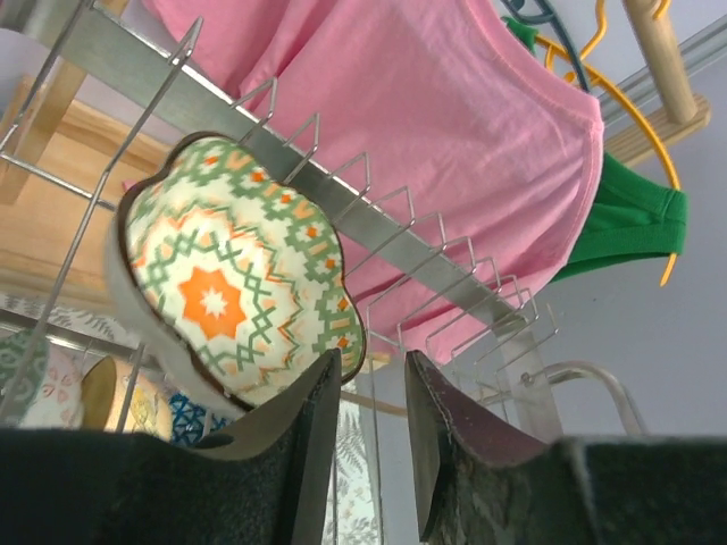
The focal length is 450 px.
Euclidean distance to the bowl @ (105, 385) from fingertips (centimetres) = 29.4
